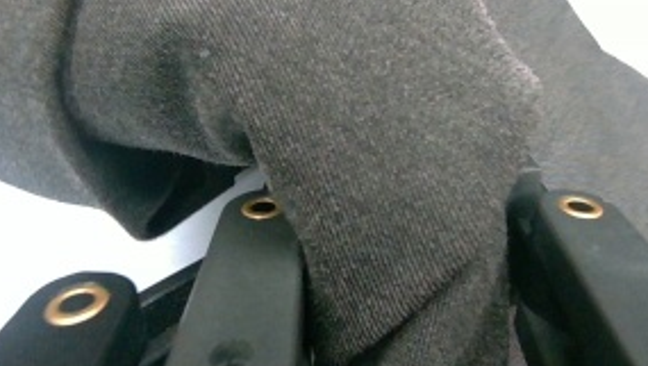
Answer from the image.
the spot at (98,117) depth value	0.080 meters
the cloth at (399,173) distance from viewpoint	0.072 meters
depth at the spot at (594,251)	0.065 meters
